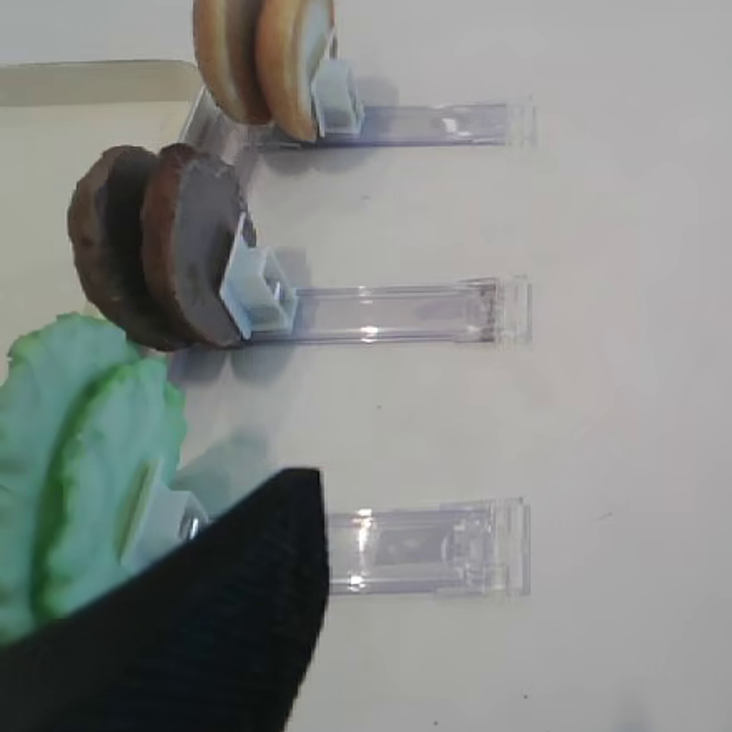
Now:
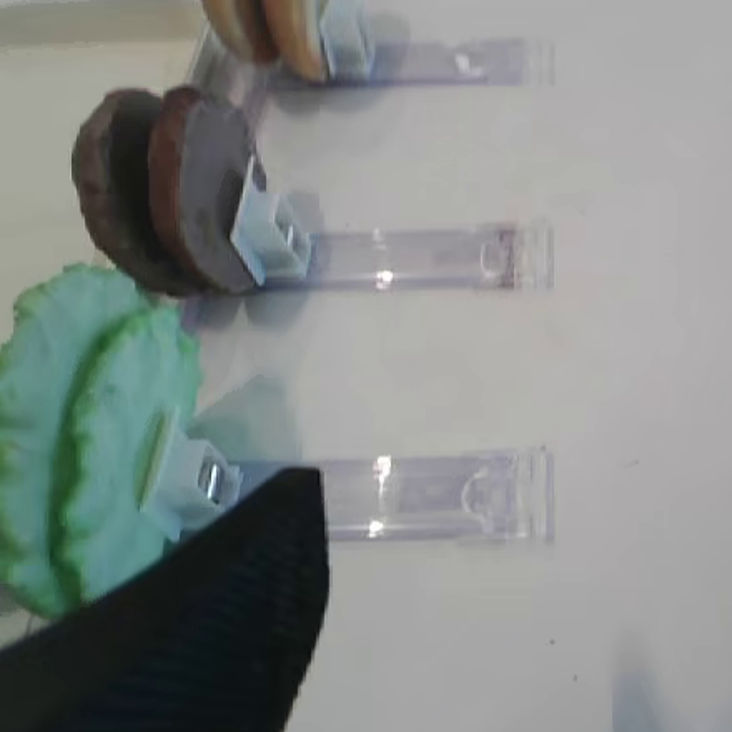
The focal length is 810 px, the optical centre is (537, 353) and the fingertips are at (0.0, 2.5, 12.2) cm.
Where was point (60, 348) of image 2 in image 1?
[51, 394]
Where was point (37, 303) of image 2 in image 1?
[31, 349]
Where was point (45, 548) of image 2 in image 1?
[27, 592]
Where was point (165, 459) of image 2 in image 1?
[147, 511]
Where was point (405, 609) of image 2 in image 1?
[382, 663]
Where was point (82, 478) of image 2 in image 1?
[67, 522]
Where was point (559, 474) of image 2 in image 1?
[536, 527]
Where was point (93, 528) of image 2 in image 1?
[75, 574]
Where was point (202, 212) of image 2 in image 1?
[192, 266]
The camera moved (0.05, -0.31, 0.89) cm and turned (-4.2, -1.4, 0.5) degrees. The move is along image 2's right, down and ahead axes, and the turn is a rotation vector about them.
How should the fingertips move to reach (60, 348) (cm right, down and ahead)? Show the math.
Same point in image 1: (51, 394)
Lens distortion: small
Corrected for the turn = (51, 394) rotated by (4.2, 1.4, -0.5) degrees = (78, 339)
Disparity in x = 78 − 60 = 18 px
Pixels from centre = 78 − 537 = -459 px
Depth = (focal length × move right − pixels from centre × move ahead) ÷ disparity = (810 × 0.05 − (-459) × 0.89) ÷ 18 = (40.5 − (-408.51)) ÷ 18 = 449.01 ÷ 18 = 24.9 cm
Right of the camera ≈ -14.4 cm
Down from the camera ≈ -0.2 cm
From the fingertips = (right, down, depth) − fingertips = (-14.4, -0.2, 24.9) − (0.0, 2.5, 12.2) = (-14.4, -2.7, 12.7) cm
Would the fingertips close on that exact spot? no
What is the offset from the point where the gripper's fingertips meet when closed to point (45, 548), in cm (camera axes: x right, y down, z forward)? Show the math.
Same point in image 1: (27, 592)
Lens distortion: small
Corrected for the turn = (27, 592) rotated by (4.2, 1.4, -0.5) degrees = (65, 530)
Disparity in x = 65 − 45 = 20 px
Pixels from centre = 65 − 537 = -472 px
Depth = (focal length × move right − pixels from centre × move ahead) ÷ disparity = (810 × 0.05 − (-472) × 0.89) ÷ 20 = (40.5 − (-420.08)) ÷ 20 = 460.58 ÷ 20 = 23.0 cm
Right of the camera ≈ -13.8 cm
Down from the camera ≈ 5.5 cm
From the fingertips = (right, down, depth) − fingertips = (-13.8, 5.5, 23.0) − (0.0, 2.5, 12.2) = (-13.8, 3.0, 10.8) cm
Would the fingertips close on that exact spot? no
